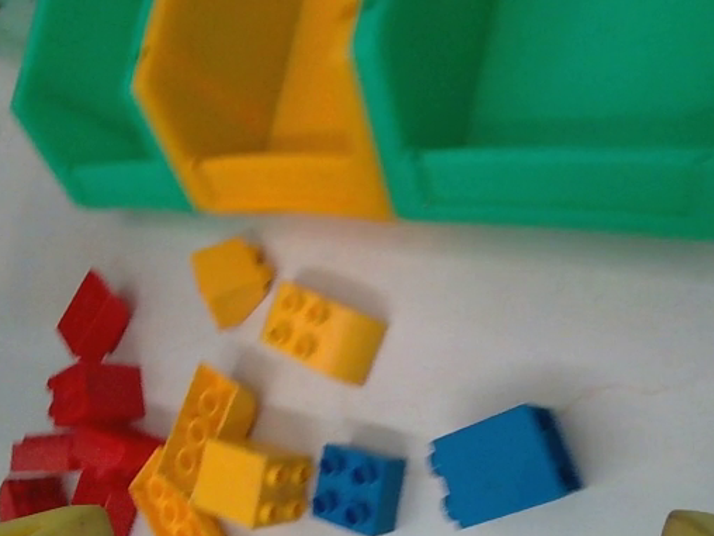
- Test: the blue brick at pixel x=503, y=464 width greater than 2 cm? Reply YES or NO.
- YES
- Of the two, the blue brick at pixel x=503, y=464 and the small yellow cube at pixel x=232, y=273, which one is farther back?
- The small yellow cube
- What would you say the width of the yellow brick at pixel x=311, y=327 is? I need it in centimetres. Roughly is fine.
- Approximately 3 cm
- Please tell me the depth of the orange-yellow container as seen from the camera. I need it in centimetres. Roughly is fine.
- Approximately 29 cm
- How broad is the small yellow cube at pixel x=232, y=273? I need it in centimetres. Roughly is fine.
- Approximately 4 cm
- how long the yellow brick at pixel x=311, y=327 in real life
I need it in centimetres. Roughly is fine.
- Approximately 6 cm
- Can you estimate how long the blue brick at pixel x=503, y=464 is? I need it in centimetres. Roughly is fine.
- Approximately 4 cm
